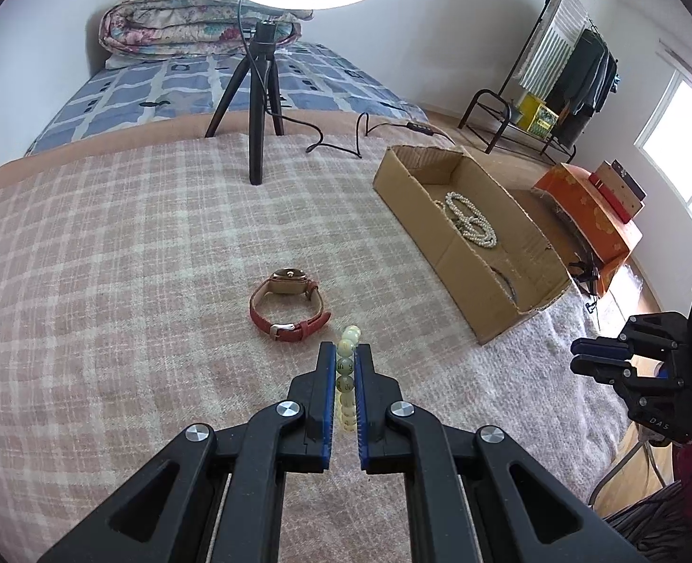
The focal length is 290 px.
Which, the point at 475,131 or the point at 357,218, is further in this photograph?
the point at 475,131

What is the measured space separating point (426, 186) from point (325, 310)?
0.278 meters

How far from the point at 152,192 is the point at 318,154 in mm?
237

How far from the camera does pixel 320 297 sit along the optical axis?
0.238m

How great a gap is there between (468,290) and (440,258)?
48 millimetres

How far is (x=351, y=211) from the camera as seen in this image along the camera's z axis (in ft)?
1.116

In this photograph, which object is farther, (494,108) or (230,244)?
(494,108)

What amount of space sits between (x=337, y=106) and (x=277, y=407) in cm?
66.1

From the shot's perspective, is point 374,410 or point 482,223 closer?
point 374,410

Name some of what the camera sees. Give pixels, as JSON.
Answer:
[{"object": "bead bracelet", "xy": [347, 382]}]

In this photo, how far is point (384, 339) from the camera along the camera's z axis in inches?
9.90

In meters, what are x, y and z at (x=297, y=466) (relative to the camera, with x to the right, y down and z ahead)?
(-0.013, 0.050, 0.067)

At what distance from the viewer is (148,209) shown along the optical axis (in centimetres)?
25.7

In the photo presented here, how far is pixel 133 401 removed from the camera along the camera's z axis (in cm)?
15.8

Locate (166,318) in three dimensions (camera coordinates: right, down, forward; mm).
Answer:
(-145, 30, 204)

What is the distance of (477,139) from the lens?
1.753m

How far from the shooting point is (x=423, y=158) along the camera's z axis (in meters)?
0.386

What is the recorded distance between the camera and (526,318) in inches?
9.45
